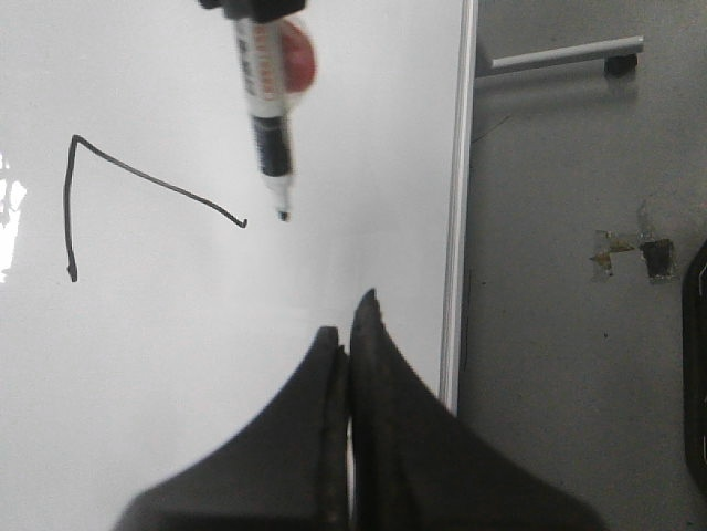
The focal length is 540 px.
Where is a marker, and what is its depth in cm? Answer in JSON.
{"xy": [259, 41], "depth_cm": 19.0}
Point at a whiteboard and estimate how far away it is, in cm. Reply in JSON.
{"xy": [136, 365], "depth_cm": 31.0}
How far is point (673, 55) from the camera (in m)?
1.090
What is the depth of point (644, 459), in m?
0.943
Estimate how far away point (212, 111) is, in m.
0.349
